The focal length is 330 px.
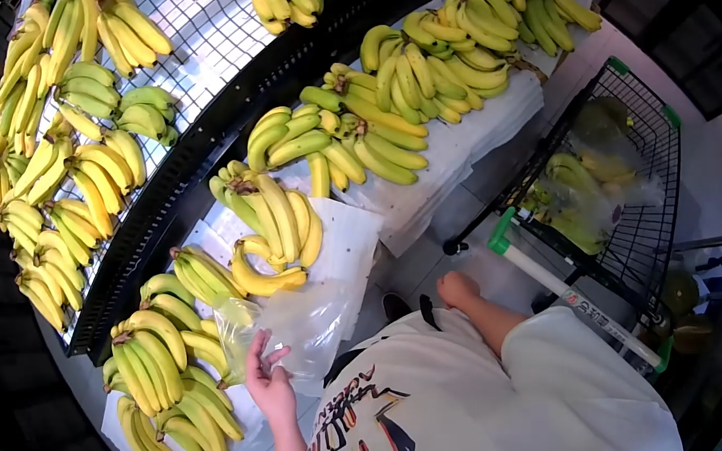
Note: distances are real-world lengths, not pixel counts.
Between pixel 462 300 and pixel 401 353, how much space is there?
27.9 centimetres

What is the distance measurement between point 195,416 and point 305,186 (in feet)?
2.269

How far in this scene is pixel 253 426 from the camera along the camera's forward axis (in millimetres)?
784

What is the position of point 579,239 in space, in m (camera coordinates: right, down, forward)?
(0.723, 0.048, 0.926)

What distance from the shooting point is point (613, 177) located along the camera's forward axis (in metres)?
0.919

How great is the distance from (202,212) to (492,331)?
2.472 feet

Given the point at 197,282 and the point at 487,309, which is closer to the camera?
the point at 487,309

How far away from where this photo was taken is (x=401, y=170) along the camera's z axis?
744 mm

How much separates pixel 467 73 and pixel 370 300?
1.061 meters

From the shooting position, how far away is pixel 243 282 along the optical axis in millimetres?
739

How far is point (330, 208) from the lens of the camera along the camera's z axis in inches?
26.15

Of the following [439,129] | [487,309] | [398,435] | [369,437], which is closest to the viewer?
[398,435]

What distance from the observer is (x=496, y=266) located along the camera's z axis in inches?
55.83

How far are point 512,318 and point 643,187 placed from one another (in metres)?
0.609

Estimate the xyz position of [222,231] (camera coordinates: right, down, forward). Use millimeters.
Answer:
(-371, 15, 825)

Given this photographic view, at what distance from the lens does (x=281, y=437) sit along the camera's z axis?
0.404 m

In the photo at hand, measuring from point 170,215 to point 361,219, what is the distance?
0.464 metres

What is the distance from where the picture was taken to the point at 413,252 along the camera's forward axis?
1.496 m

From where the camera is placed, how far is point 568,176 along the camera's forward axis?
916mm

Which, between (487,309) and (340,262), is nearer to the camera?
(487,309)

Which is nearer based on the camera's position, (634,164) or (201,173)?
(201,173)

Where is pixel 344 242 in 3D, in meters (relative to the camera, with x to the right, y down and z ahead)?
(-0.032, 0.033, 0.651)

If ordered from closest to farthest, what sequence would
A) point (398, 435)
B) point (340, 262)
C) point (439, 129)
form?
point (398, 435), point (340, 262), point (439, 129)
